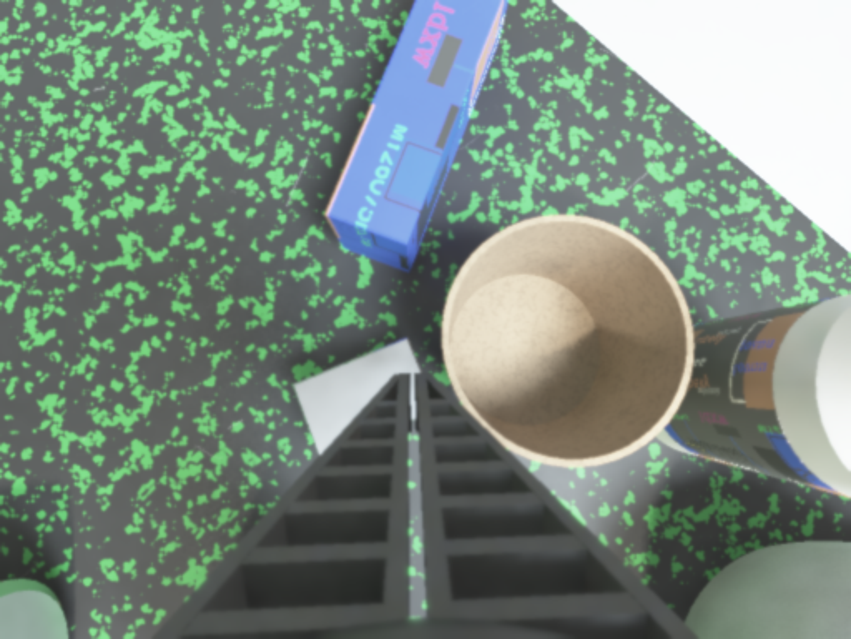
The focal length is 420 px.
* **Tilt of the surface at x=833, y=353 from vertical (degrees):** 32 degrees
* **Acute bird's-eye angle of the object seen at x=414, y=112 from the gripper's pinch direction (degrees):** 68 degrees
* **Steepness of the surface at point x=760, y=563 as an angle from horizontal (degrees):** 71 degrees
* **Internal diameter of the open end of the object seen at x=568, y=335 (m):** 0.079 m
